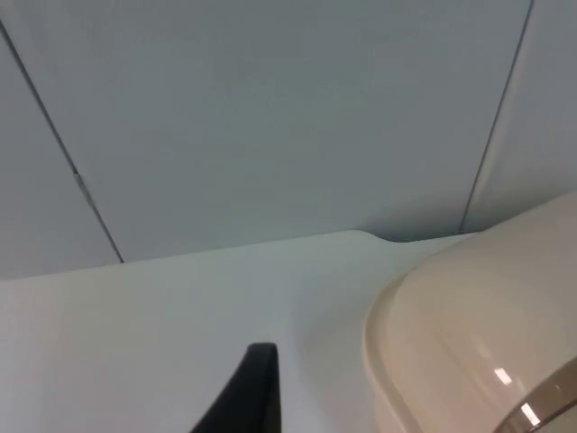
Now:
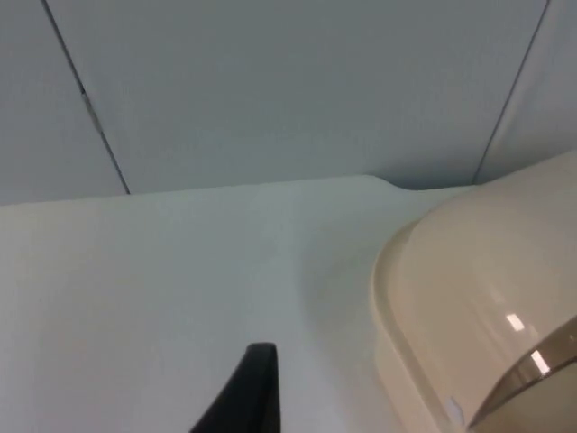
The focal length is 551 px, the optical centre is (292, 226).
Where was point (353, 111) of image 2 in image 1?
[336, 171]
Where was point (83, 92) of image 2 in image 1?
[75, 172]
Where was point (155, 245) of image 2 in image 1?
[150, 313]
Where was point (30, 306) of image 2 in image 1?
[27, 383]
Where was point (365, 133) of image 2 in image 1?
[349, 191]
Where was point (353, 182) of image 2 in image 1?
[342, 238]
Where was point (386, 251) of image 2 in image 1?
[376, 308]
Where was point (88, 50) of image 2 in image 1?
[79, 132]
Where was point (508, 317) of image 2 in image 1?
[496, 371]
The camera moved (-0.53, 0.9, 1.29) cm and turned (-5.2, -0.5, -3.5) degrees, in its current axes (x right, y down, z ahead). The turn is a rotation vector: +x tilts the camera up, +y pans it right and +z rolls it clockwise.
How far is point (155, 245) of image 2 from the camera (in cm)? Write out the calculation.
Match in image 1: (150, 313)
Lens distortion: small
With the camera's turn undone = (150, 313) rotated by (5.2, 0.5, 3.5) degrees = (153, 254)
Parallax in y = 254 - 245 = 9 px, too small to triangulate
Estimated depth ≈ 57.4 cm
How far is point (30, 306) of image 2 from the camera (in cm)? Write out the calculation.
Match in image 1: (27, 383)
Lens distortion: small
With the camera's turn undone = (27, 383) rotated by (5.2, 0.5, 3.5) degrees = (31, 314)
Parallax in y = 314 - 306 = 8 px, too small to triangulate
Estimated depth ≈ 53.6 cm
